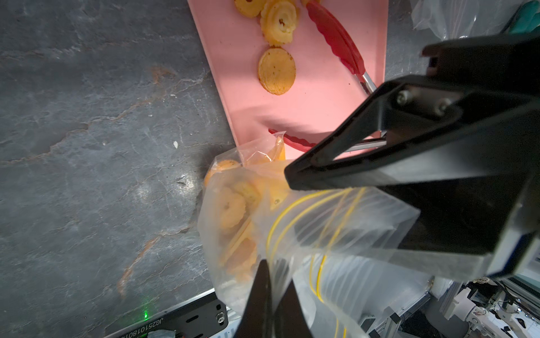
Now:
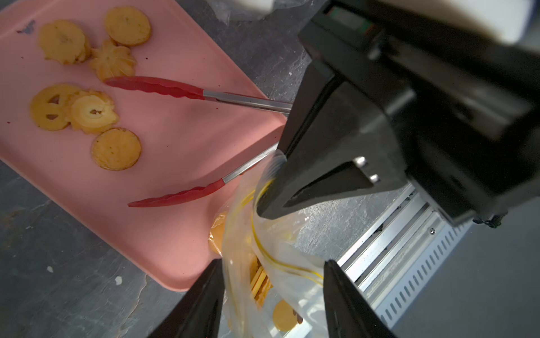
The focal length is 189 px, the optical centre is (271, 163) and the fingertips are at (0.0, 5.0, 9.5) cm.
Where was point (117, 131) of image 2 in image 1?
[286, 56]
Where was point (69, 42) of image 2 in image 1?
out of view
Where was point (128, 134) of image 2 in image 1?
[291, 64]
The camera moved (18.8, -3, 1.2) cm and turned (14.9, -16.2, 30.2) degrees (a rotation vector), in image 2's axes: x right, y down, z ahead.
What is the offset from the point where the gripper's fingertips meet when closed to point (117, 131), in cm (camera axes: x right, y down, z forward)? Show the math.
Same point in image 1: (286, 56)
Lens distortion: small
Without the rotation = (286, 56) rotated by (-14.9, 16.2, -30.2) degrees = (295, 104)
Parallax in x = 295 - 117 = 178 px
Pixels from centre = 295 - 271 = 24 px
Depth = (focal length * move right - pixels from centre * move ahead) / parallax = (189 * 18.8 - 24 * 1.2) / 178 = (3553.2 - 28.8) / 178 = 3524.4 / 178 = 19.8 cm
Right of the camera ≈ -16.2 cm
Down from the camera ≈ -3.1 cm
From the fingertips = (right, down, depth) - fingertips = (-16.2, -3.1, 19.8) - (0.0, 5.0, 9.5) = (-16.2, -8.1, 10.3) cm
Would the fingertips close on that exact spot? no
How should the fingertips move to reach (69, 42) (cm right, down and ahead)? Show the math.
Same point in image 1: out of view, so can't triangulate
Depth by eye ≈ 18.3 cm
Right of the camera ≈ -19.8 cm
Down from the camera ≈ -11.1 cm
From the fingertips = (right, down, depth) - fingertips = (-19.8, -11.1, 18.3) - (0.0, 5.0, 9.5) = (-19.8, -16.1, 8.8) cm
Would the fingertips close on that exact spot? no
